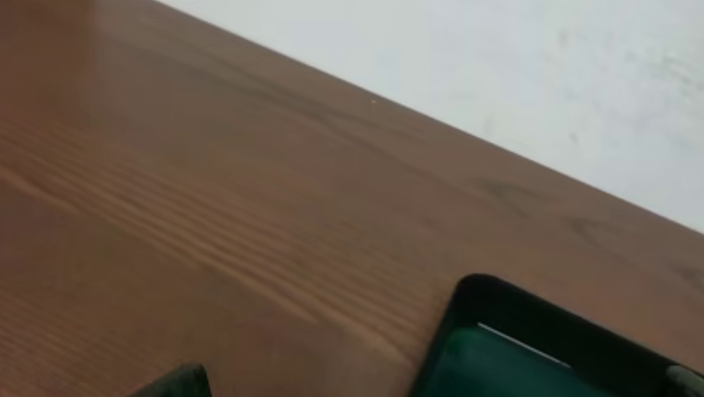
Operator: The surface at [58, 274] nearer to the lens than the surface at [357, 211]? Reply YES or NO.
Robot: YES.
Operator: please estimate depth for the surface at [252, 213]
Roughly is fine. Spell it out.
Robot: Forty-one centimetres.
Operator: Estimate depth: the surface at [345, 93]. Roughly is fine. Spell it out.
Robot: Sixty-two centimetres.
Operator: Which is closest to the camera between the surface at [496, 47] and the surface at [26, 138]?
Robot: The surface at [26, 138].
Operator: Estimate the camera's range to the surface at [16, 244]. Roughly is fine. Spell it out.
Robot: Thirty-four centimetres.
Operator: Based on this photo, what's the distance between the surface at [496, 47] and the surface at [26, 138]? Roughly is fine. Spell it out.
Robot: Forty-one centimetres.
